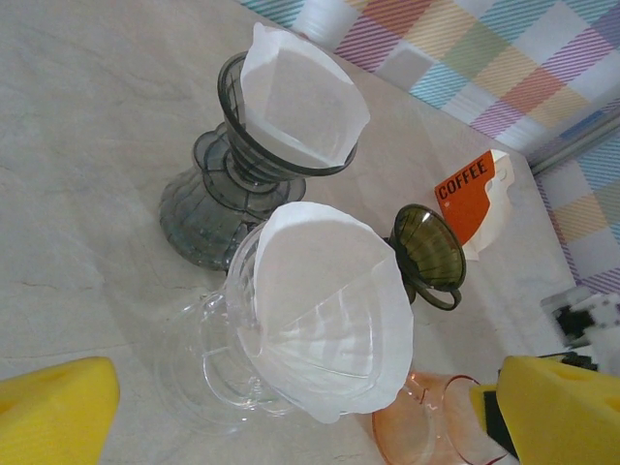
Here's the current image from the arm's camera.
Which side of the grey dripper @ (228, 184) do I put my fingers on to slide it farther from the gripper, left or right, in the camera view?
right
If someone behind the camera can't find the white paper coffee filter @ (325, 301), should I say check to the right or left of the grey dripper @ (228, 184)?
right
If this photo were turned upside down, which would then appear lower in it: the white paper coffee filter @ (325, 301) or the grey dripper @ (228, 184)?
the grey dripper
